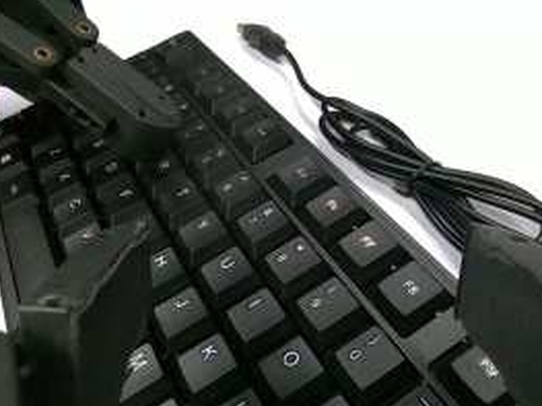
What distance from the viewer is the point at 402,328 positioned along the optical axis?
4.91 inches

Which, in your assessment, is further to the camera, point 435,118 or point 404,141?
point 435,118

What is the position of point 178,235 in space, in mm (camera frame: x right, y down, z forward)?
(-33, 12, 158)

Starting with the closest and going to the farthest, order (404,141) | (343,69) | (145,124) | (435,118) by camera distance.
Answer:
1. (145,124)
2. (404,141)
3. (435,118)
4. (343,69)

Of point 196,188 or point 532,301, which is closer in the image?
point 532,301

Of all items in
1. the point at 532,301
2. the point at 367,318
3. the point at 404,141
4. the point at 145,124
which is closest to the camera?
the point at 532,301

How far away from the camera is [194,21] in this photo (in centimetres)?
29.7

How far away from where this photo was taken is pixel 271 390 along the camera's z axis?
118 mm

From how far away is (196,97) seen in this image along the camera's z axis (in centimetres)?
20.9

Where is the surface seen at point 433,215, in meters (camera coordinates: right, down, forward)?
(0.059, 0.005, 0.165)

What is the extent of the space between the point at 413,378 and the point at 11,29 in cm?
16.7

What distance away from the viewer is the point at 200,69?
0.723ft

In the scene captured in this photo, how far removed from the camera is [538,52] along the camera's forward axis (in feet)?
0.741

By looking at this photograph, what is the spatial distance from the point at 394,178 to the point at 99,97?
114mm

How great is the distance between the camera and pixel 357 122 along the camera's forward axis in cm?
20.4

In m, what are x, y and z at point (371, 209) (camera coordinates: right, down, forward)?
(0.034, 0.002, 0.152)

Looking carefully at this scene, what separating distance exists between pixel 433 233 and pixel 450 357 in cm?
5.7

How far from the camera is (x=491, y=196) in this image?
16.1 cm

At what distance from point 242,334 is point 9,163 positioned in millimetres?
143

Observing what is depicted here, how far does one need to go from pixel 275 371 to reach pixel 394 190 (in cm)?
9.3

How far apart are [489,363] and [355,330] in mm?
35

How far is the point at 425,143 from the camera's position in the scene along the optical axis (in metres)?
0.196

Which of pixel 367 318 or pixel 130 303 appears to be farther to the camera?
pixel 367 318
